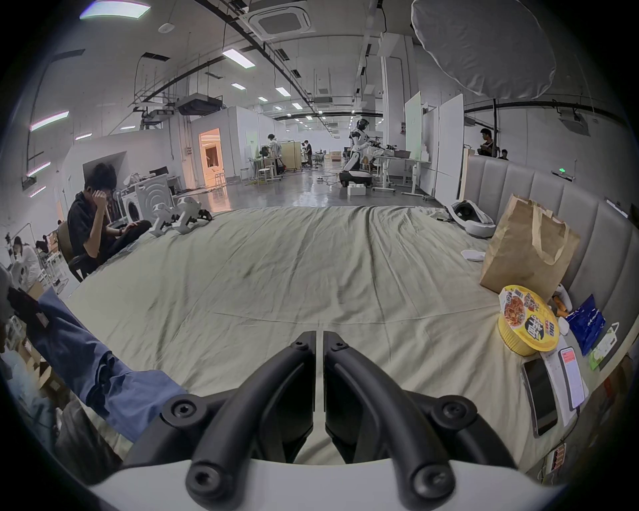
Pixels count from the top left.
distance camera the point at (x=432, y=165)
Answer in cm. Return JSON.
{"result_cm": 289.7}
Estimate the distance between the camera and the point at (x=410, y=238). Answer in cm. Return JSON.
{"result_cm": 62.2}
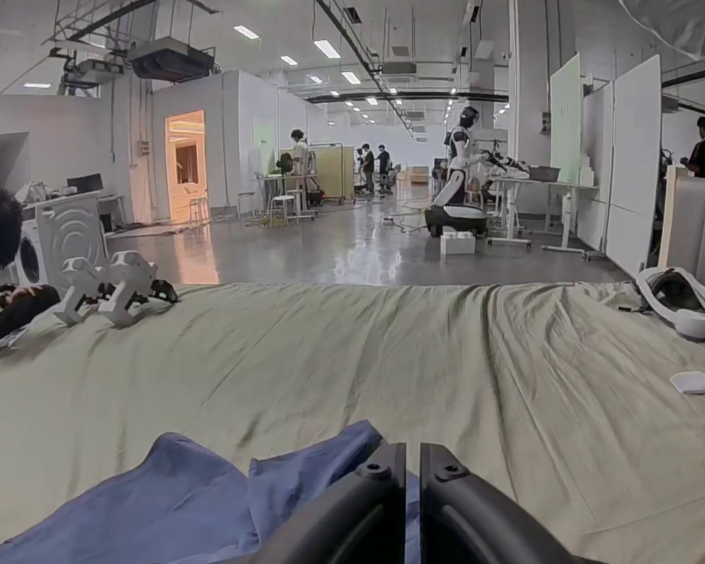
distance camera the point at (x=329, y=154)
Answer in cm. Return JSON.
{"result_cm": 663.8}
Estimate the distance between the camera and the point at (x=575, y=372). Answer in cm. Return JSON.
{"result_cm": 50.2}
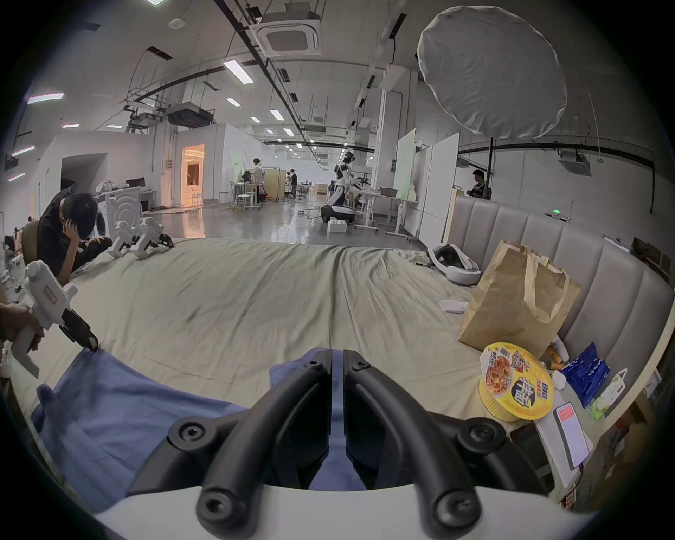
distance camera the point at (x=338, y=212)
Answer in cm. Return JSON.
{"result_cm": 389.0}
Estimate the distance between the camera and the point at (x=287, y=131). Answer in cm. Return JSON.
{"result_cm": 587.4}
